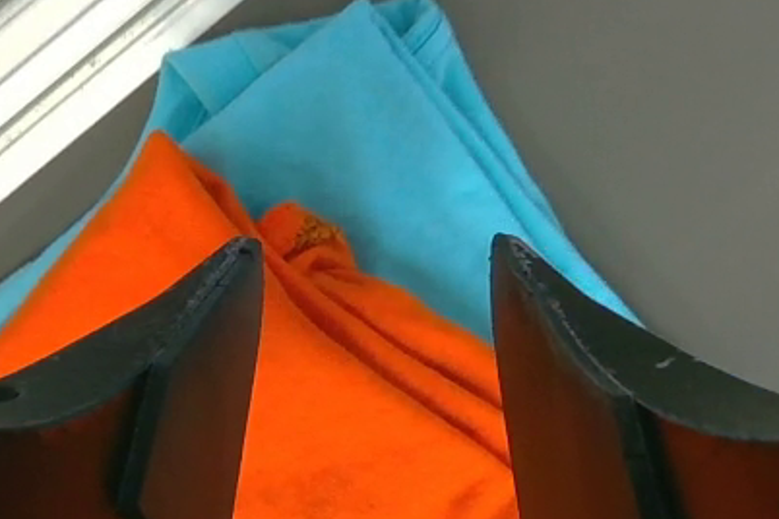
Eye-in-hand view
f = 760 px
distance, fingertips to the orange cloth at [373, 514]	0.07m
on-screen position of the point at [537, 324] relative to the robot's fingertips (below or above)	below
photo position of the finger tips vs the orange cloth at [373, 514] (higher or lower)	higher
